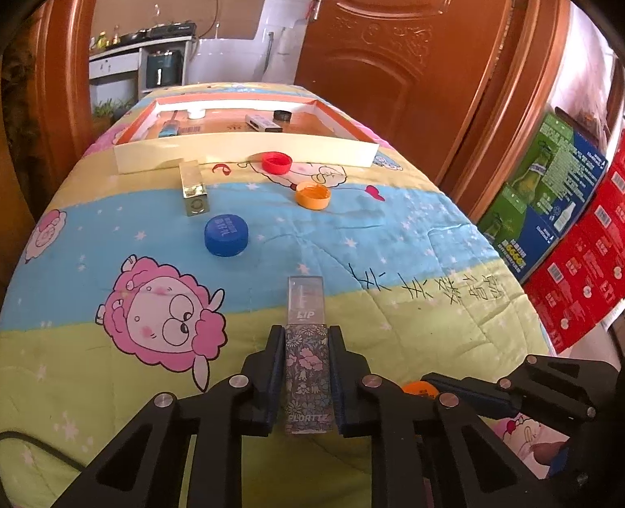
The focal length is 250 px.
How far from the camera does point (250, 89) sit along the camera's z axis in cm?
54.2

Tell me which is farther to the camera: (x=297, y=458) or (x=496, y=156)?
(x=496, y=156)

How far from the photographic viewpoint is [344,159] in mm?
284

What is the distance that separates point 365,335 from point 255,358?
7.1 centimetres

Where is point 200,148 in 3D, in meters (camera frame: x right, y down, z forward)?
(-0.110, -0.106, 0.215)

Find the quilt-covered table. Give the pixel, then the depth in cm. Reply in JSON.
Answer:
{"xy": [414, 242], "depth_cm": 21.3}

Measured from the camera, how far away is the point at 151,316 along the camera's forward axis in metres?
0.114

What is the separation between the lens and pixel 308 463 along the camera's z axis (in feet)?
0.274

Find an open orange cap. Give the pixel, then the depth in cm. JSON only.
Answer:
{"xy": [312, 195], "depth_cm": 21.1}

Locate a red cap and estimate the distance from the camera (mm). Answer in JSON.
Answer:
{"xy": [276, 161], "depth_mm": 250}

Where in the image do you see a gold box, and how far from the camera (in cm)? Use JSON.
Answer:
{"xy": [193, 187], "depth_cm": 17.3}

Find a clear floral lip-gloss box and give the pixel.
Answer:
(307, 351)

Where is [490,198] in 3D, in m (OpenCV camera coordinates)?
(0.503, -0.164, 0.569)

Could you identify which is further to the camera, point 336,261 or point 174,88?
point 174,88

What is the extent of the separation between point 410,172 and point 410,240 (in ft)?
0.562

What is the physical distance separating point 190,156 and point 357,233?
0.586 ft

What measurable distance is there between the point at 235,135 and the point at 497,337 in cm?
30.1

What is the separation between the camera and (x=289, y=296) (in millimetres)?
126

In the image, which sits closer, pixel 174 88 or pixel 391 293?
pixel 391 293

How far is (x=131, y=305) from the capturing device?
0.114 meters

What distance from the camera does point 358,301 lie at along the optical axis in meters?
0.154

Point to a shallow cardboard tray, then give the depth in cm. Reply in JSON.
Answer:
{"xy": [247, 150], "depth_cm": 23.7}

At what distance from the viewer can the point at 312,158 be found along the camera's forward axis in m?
0.270
